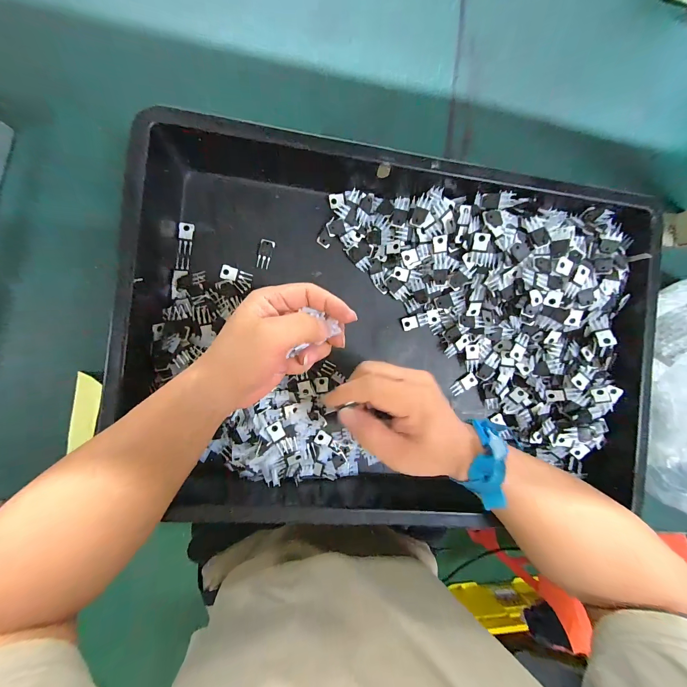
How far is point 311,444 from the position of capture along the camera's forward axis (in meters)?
0.343

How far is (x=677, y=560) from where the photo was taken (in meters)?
0.258

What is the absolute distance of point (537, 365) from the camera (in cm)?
36.3

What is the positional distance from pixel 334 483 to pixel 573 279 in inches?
13.54

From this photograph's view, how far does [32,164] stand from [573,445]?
70.1 cm

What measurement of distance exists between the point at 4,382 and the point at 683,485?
743 mm

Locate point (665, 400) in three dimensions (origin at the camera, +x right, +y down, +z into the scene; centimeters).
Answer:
(39.5, 7.1, 37.1)

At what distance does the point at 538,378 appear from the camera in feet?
1.202

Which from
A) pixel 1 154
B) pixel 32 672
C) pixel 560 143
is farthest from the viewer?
pixel 560 143

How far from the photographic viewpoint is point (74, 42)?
0.344m

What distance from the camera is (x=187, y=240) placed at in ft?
1.105

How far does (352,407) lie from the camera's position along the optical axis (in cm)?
24.4

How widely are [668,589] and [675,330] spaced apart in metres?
0.283

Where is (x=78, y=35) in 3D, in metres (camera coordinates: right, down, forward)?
(-0.304, -0.353, 0.347)

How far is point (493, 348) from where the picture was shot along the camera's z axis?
37.0 cm

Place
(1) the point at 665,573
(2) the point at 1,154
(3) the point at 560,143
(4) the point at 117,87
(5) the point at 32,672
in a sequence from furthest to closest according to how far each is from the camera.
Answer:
(3) the point at 560,143, (4) the point at 117,87, (2) the point at 1,154, (1) the point at 665,573, (5) the point at 32,672

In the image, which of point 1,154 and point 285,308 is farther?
point 1,154

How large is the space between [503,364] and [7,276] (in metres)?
0.576

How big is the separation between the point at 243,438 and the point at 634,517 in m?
0.373

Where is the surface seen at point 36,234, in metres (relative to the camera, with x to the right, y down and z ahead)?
(-0.356, -0.126, 0.350)

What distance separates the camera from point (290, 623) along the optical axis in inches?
9.79

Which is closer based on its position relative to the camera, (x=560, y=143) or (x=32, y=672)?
(x=32, y=672)

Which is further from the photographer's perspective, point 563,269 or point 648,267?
point 648,267
